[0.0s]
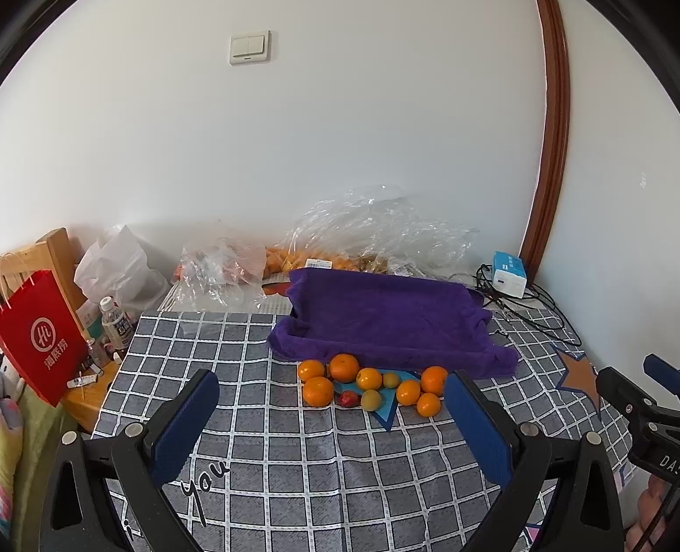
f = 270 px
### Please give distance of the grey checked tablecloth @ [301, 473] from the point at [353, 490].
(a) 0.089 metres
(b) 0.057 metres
b

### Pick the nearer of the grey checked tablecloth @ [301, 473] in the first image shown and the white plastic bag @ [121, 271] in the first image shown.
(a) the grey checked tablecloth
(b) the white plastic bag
a

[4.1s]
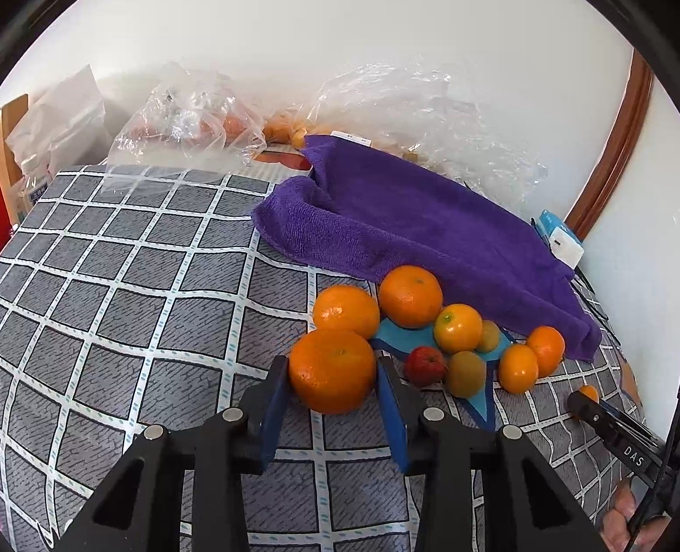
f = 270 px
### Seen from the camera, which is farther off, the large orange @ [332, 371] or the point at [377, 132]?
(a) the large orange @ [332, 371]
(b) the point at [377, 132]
b

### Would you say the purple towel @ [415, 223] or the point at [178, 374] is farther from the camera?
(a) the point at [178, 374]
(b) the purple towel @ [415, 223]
b

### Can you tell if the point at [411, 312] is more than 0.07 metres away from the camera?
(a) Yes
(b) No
a

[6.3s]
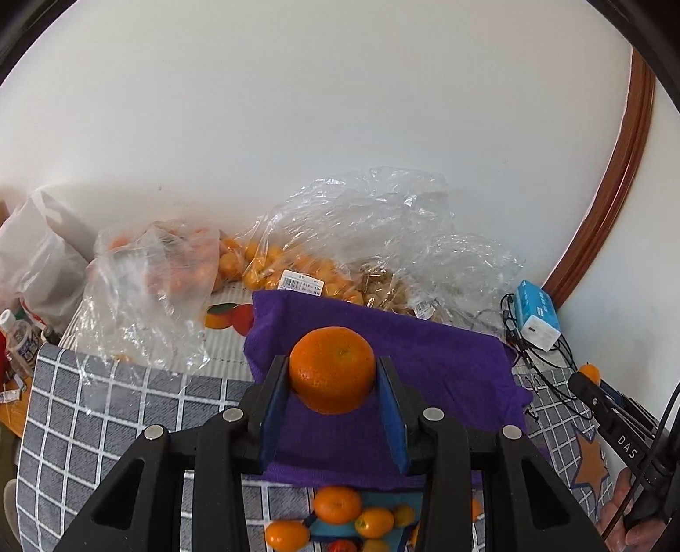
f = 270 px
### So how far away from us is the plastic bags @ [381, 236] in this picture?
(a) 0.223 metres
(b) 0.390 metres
b

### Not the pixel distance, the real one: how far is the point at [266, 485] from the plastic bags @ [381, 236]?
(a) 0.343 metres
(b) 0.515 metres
a

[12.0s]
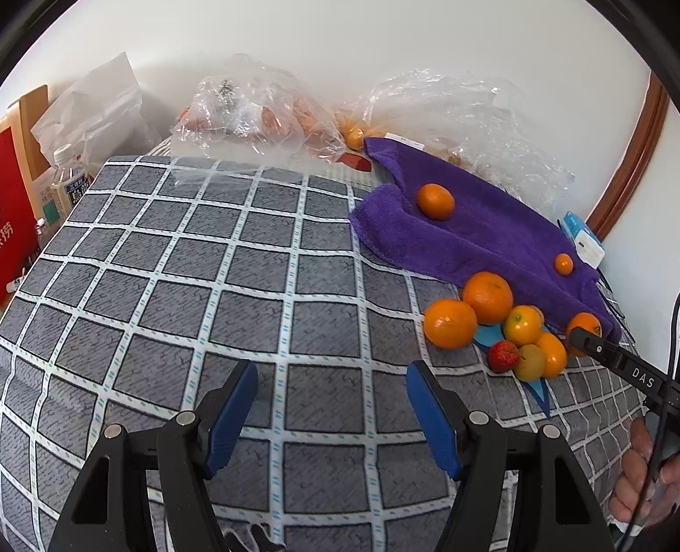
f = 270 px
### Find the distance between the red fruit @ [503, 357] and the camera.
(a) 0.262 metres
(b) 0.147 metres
b

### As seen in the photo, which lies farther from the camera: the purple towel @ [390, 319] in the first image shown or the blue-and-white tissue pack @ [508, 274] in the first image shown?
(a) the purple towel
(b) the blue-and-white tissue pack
b

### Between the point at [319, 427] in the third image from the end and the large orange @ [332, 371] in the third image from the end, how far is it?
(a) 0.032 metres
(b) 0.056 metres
a

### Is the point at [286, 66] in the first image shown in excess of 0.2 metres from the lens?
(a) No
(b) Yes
b

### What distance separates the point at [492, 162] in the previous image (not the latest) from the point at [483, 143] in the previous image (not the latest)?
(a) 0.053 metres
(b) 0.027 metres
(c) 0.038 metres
c

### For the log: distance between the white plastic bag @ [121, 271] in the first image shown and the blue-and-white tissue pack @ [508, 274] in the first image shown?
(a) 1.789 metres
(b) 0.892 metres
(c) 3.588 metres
b

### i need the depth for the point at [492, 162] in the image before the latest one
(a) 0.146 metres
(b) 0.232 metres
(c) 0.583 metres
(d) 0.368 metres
d

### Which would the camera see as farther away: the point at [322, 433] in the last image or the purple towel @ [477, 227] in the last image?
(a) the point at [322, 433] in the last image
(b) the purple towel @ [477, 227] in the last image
b

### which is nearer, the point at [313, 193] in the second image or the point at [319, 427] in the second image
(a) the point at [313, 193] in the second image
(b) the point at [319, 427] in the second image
b

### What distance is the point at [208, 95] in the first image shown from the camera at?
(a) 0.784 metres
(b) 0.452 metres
b

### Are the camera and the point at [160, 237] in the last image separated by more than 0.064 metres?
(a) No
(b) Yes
b

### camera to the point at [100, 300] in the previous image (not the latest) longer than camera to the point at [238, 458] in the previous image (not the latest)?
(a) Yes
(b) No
a

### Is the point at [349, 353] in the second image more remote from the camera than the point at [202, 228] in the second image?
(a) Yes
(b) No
b

